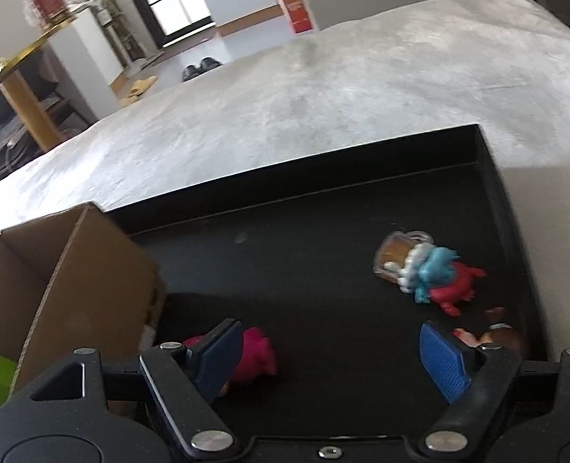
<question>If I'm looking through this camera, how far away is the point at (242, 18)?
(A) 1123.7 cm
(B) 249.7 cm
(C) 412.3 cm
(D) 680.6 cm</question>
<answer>(B) 249.7 cm</answer>
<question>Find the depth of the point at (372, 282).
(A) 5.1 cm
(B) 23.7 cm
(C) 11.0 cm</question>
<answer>(B) 23.7 cm</answer>
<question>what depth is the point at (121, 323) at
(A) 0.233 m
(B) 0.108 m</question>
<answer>(A) 0.233 m</answer>
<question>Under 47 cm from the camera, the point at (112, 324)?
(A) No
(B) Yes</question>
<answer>(B) Yes</answer>
